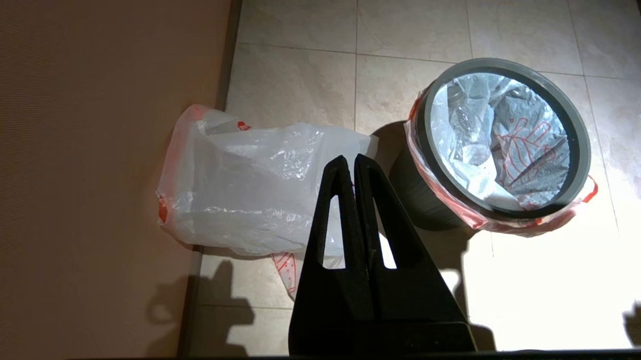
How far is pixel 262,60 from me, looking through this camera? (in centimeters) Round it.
87 cm

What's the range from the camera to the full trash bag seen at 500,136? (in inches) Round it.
24 in

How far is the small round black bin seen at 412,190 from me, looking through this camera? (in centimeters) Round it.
62 cm

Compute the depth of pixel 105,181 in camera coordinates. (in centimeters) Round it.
33 cm

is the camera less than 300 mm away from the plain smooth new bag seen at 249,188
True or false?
False

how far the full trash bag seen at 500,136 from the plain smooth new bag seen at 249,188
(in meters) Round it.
0.46 m

